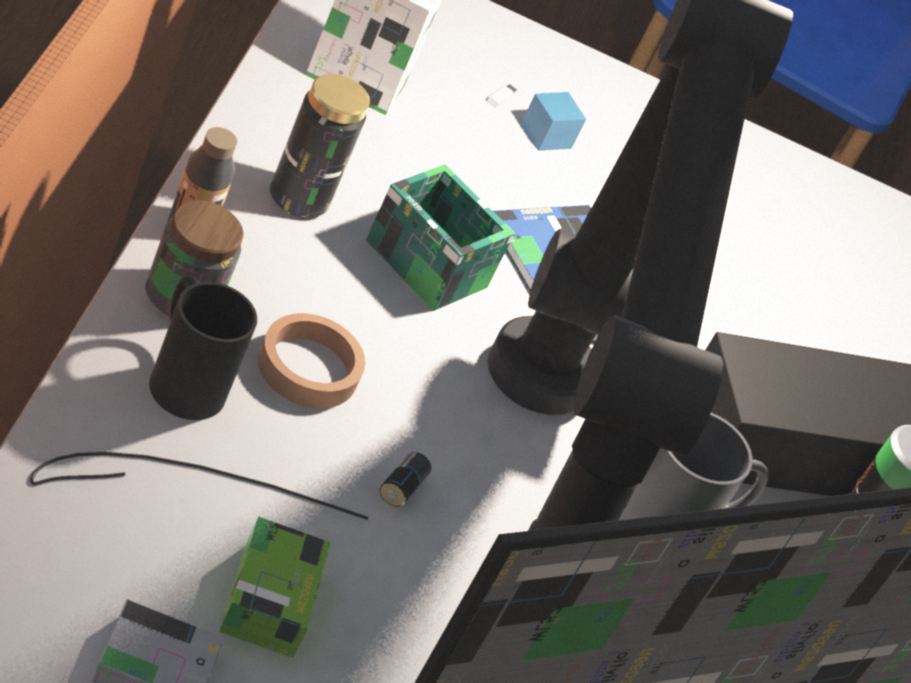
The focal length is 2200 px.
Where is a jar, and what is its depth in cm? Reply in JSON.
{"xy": [194, 250], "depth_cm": 194.0}
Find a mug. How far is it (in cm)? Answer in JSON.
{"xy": [202, 348], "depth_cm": 186.2}
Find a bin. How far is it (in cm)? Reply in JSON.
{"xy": [439, 237], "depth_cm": 209.0}
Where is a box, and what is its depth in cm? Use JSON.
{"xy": [157, 649], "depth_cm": 171.2}
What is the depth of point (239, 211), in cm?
213.2
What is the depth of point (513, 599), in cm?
136.2
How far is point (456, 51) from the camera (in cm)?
243.7
